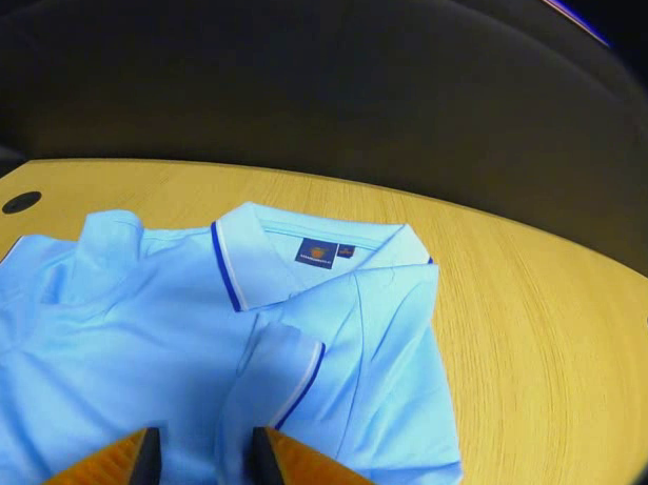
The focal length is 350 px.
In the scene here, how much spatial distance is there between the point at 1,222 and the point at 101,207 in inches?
4.95

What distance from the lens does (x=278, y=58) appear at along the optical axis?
0.865ft

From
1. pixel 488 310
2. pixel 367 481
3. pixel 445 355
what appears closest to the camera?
pixel 367 481

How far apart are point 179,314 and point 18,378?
11.2cm

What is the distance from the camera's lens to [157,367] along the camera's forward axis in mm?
155

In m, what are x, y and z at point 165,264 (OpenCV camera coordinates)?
(-0.111, 0.017, 0.221)

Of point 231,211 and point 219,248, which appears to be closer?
point 219,248

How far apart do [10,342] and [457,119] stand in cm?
42.2

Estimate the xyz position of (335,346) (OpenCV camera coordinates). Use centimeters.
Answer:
(0.9, 6.7, 18.8)

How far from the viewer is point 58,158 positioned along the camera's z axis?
0.37m

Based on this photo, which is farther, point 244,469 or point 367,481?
point 244,469

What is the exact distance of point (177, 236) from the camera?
9.86 inches

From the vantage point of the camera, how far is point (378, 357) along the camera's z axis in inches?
7.35

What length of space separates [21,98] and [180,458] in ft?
1.52

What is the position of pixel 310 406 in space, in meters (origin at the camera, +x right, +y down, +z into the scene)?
(-0.002, 0.093, 0.155)

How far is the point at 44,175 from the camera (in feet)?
1.08

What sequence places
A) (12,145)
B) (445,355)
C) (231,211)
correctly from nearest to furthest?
(445,355)
(231,211)
(12,145)

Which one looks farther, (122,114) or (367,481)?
(122,114)

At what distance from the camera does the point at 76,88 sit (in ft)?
0.88

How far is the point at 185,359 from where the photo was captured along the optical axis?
0.539 feet

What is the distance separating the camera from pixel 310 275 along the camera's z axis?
23.6 cm

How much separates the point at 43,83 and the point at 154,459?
0.43m

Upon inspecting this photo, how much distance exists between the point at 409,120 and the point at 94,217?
299mm
